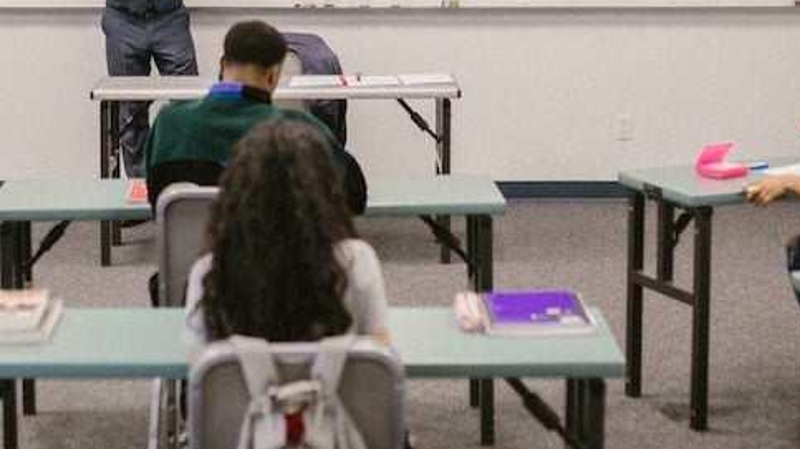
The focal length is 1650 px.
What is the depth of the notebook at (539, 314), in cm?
334.6
